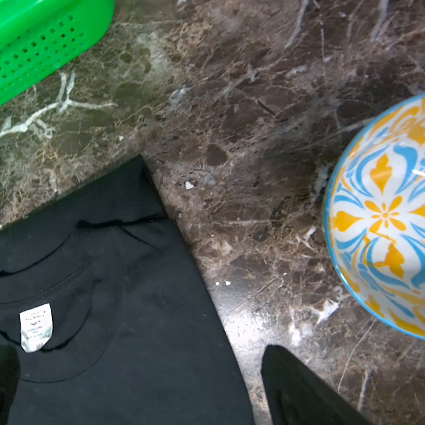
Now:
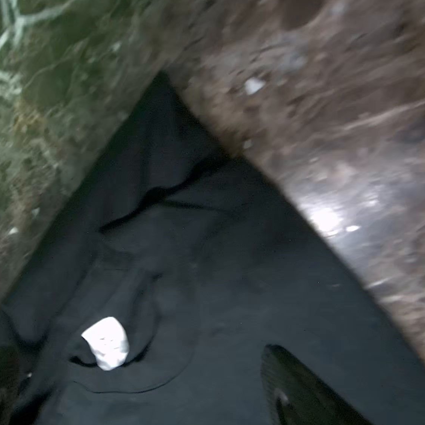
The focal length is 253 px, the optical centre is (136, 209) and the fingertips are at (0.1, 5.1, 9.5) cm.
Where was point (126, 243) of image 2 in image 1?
[89, 244]
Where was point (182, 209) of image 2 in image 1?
[130, 237]
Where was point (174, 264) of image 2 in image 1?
[113, 274]
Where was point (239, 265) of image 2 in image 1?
[154, 284]
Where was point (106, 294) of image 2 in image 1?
[56, 281]
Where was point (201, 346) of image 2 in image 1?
[112, 346]
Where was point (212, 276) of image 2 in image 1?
[136, 288]
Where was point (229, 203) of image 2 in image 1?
[158, 243]
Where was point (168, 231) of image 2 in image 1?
[117, 249]
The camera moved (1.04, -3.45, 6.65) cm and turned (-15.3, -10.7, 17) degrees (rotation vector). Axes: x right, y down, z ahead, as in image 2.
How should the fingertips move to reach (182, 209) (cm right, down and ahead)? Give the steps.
In image 1: (130, 237)
Lens distortion: small, but non-square pixels can throw off triangulation
Estimated depth ≈ 13.3 cm
Right of the camera = (x − centre x) × depth / focal length = (182 − 136) × 13.3 / 253 = 2.4 cm
Down from the camera = (y − centre y) × depth / focal length = (209 − 209) × 13.3 / 253 = 0.0 cm
Offset = (right, down, depth) − fingertips = (2.4, 0.0, 13.3) − (0.1, 5.1, 9.5) = (2.3, -5.1, 3.8) cm
Between the fingers? no
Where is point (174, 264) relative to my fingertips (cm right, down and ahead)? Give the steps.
In image 1: (113, 274)
Lens distortion: small
With the camera's turn undone = (113, 274) rotated by (15.3, 10.7, -17) degrees = (170, 203)
Parallax in y = 203 − 264 = -61 px
Pixels from centre = 203 − 209 = -6 px
Depth = (focal length × move down − pixels from centre × move ahead) / parallax = (253 × (-3.45) − (-6) × 6.65) / (-61) = (-872.85 − (-39.9)) / (-61) = -832.95 / (-61) = 13.7 cm
Right of the camera ≈ 2.1 cm
Down from the camera ≈ 2.8 cm
Offset = (right, down, depth) − fingertips = (2.1, 2.8, 13.7) − (0.1, 5.1, 9.5) = (2.0, -2.3, 4.2) cm
Between the fingers? no
